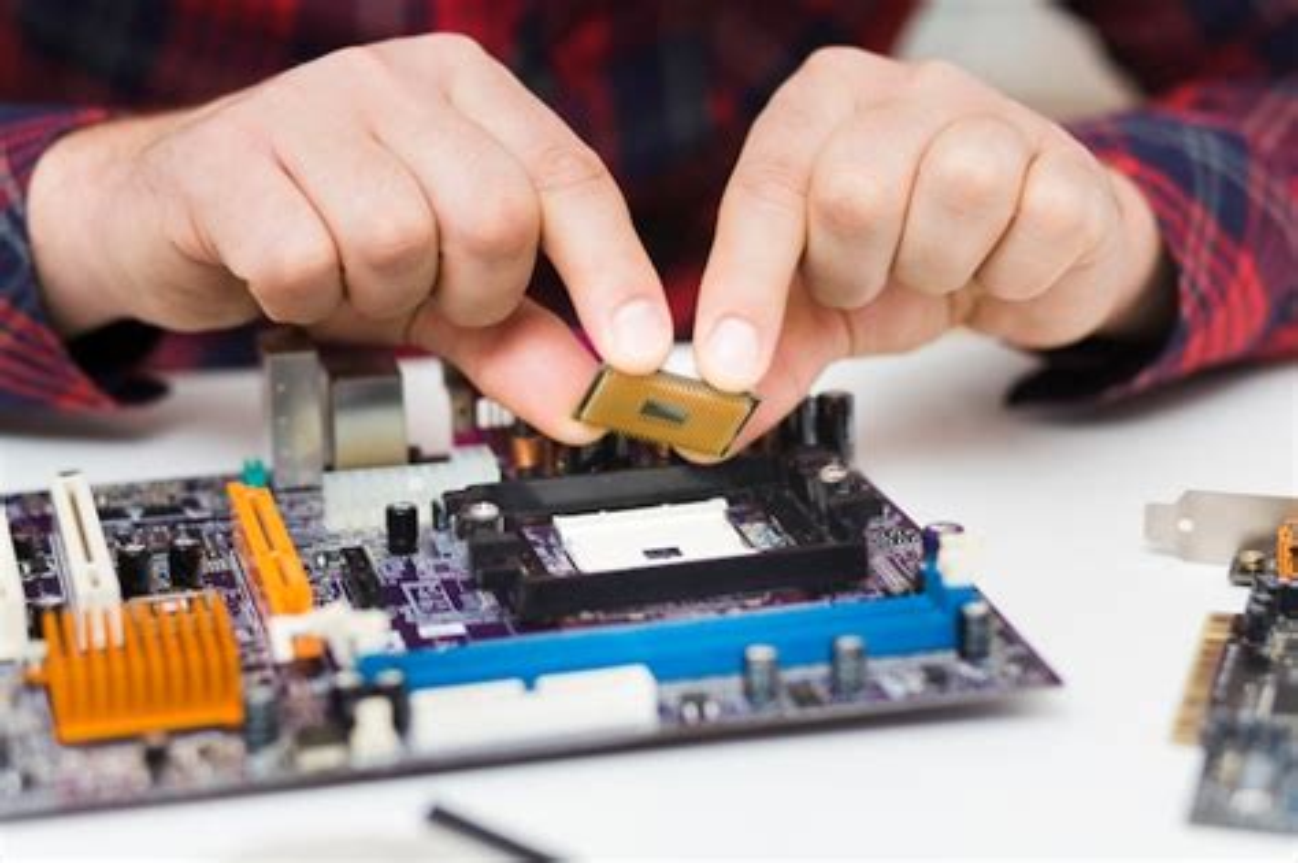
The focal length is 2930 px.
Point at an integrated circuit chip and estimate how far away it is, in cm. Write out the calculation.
Pixel: (666, 409)
Endpoints: (584, 398), (746, 423)
Apparent size = √((746 − 584)² + (423 − 398)²) = 164 px
Physical size ≈ 3.9 cm
Distance = focal length × physical size / apparent size = 2930 × 3.9 / 164 = 69.7 cm
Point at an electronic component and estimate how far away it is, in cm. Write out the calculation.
Pixel: (694, 642)
Endpoints: (360, 669), (973, 598)
Apparent size = √((973 − 360)² + (669 − 598)²) = 617 px
Physical size ≈ 13.4 cm
Distance = focal length × physical size / apparent size = 2930 × 13.4 / 617 = 63.6 cm
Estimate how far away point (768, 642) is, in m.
0.638
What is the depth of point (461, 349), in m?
0.768
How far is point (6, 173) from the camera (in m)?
0.852
